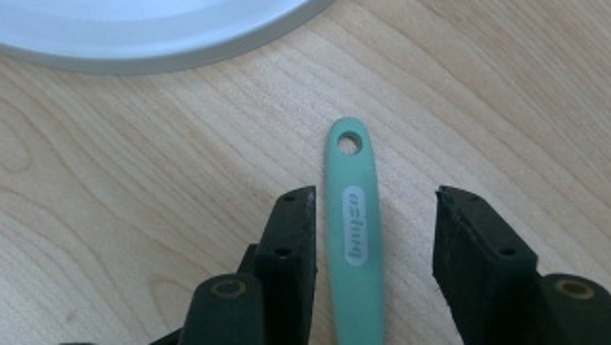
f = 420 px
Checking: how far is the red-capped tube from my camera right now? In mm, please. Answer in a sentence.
The camera can't see the red-capped tube from here.
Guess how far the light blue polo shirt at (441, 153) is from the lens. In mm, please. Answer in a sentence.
I can't see the light blue polo shirt here.
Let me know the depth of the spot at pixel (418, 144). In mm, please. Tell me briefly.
139 mm from the camera.
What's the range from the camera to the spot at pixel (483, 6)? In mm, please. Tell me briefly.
Around 144 mm.
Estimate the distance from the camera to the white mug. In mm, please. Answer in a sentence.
There isn't a white mug in this view.
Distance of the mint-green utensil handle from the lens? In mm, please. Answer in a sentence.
It's about 128 mm away.
